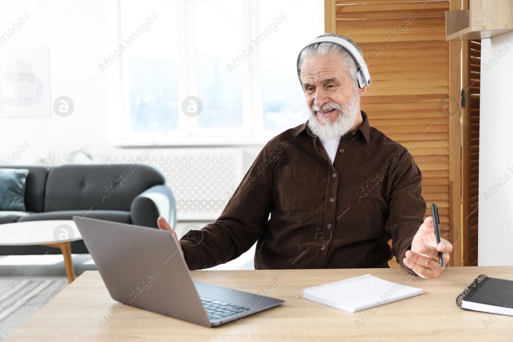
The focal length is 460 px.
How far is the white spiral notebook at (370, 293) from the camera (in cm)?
96.8
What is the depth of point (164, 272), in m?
0.85
